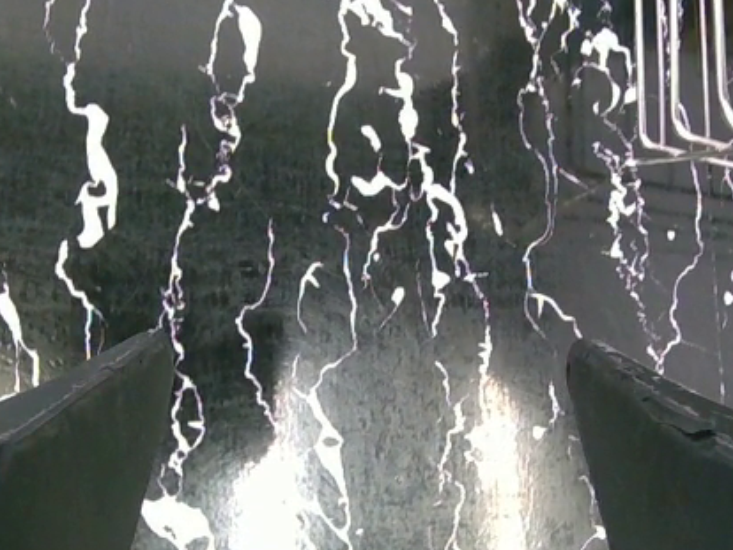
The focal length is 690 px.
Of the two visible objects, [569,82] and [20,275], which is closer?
[20,275]

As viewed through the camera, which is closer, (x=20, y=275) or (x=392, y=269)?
(x=20, y=275)

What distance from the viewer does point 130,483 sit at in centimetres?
12.7

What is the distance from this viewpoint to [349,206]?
11.29 inches

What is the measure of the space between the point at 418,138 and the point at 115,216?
0.425ft

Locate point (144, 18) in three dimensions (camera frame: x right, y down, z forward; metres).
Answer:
(-0.085, -0.099, 0.265)

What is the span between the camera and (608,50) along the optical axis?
34.5 centimetres

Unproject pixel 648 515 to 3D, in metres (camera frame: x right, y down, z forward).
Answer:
(0.046, 0.039, 0.110)

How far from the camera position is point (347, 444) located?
0.905ft

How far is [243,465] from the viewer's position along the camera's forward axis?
0.855 ft

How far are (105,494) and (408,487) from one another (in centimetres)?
18.5

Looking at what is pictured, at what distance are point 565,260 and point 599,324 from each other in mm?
35

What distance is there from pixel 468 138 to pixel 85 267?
170 millimetres

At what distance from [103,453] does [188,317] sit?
0.483 ft

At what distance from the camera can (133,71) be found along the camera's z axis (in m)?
0.261

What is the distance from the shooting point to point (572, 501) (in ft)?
1.017

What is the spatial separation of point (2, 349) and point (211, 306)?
0.072 metres

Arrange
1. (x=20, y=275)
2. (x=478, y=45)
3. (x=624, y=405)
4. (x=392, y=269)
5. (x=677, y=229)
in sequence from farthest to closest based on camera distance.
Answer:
1. (x=677, y=229)
2. (x=478, y=45)
3. (x=392, y=269)
4. (x=20, y=275)
5. (x=624, y=405)

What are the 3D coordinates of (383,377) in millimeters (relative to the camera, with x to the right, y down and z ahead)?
(7, 42, 284)

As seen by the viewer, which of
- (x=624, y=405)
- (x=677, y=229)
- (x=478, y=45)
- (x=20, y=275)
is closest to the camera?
(x=624, y=405)

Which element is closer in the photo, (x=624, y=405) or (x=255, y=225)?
(x=624, y=405)

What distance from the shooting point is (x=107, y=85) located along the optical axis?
25.7cm

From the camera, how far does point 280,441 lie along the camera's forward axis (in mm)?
267
